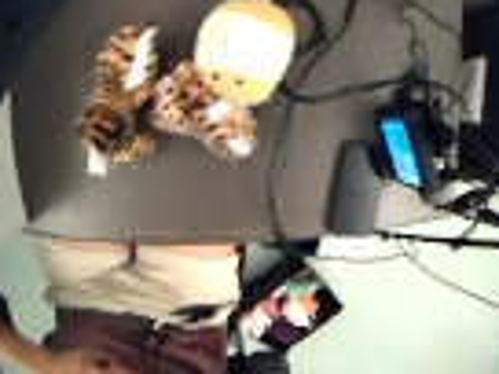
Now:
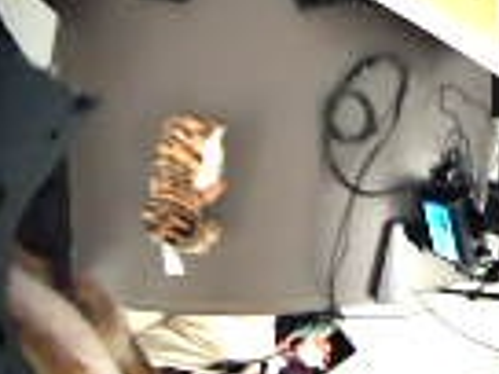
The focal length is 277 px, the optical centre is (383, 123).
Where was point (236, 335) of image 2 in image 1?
[198, 277]
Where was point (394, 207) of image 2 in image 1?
[350, 126]
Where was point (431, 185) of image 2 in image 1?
[392, 105]
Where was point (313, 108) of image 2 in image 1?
hidden
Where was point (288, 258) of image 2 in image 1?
[229, 177]
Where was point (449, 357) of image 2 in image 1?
[442, 316]
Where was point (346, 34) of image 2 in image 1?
out of view
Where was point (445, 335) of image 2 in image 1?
[437, 293]
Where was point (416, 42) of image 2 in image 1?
out of view
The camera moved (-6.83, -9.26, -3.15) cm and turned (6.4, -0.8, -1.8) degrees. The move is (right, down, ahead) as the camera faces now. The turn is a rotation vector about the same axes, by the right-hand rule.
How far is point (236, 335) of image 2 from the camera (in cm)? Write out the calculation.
Same point in image 1: (198, 277)
Lens distortion: too large to triangulate
Depth ≈ 40.4 cm
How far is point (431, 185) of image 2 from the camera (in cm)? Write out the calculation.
Same point in image 1: (392, 105)
Lens distortion: small
With the camera's turn undone = (392, 105) rotated by (-6.4, 0.8, 1.8) degrees = (396, 136)
Disparity in y = 136 − 185 = -49 px
Pixels from centre = 136 − 123 = 13 px
Depth = (focal length × move down − pixels from centre × move ahead) / disparity = (277 × (-9.26) − 13 × (-3.15)) / (-49) = (-2565.02 − (-40.95)) / (-49) = -2524.07 / (-49) = 51.5 cm
